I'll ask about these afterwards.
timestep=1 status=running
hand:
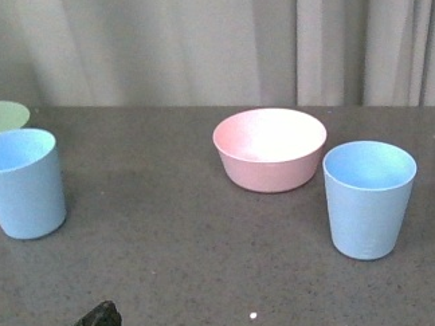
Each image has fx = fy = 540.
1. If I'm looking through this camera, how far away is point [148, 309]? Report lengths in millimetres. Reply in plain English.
Close to 428 millimeters.
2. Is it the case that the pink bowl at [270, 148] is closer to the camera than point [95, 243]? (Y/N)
N
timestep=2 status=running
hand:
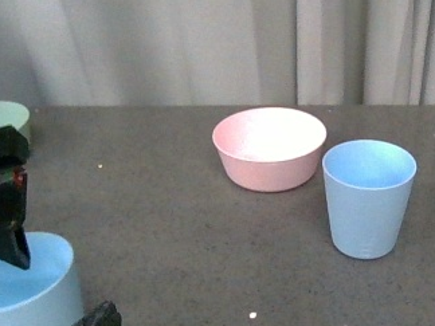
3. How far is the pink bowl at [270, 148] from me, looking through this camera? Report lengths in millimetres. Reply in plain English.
Estimated at 624 millimeters.
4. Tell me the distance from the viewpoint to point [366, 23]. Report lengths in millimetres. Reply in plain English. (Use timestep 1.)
Its depth is about 676 millimeters.
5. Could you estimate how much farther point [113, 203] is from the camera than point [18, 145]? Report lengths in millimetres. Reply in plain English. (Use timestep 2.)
Just about 247 millimeters.
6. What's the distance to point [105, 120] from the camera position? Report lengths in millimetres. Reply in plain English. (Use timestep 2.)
753 millimeters, roughly.
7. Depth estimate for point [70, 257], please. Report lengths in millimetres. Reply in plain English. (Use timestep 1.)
Maybe 497 millimeters.
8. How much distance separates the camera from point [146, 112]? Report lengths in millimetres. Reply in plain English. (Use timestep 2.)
Estimated at 763 millimeters.
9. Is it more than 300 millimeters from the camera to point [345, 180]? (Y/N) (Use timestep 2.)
Y
